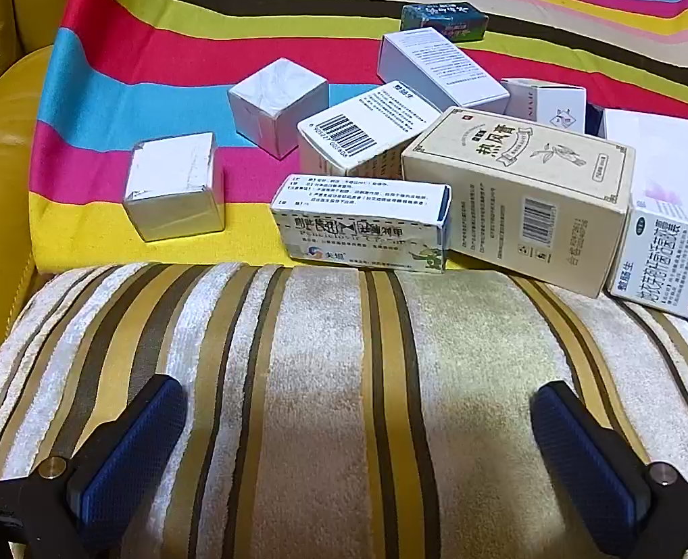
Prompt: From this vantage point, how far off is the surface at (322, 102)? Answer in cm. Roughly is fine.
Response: 23 cm

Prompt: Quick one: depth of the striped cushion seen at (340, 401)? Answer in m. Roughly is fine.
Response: 0.11 m

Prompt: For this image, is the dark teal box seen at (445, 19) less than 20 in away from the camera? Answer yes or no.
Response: yes

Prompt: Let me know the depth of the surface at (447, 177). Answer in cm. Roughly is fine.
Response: 17 cm

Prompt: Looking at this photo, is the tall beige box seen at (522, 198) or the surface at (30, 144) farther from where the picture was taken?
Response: the surface at (30, 144)

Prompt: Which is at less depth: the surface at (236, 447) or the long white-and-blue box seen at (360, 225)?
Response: the surface at (236, 447)

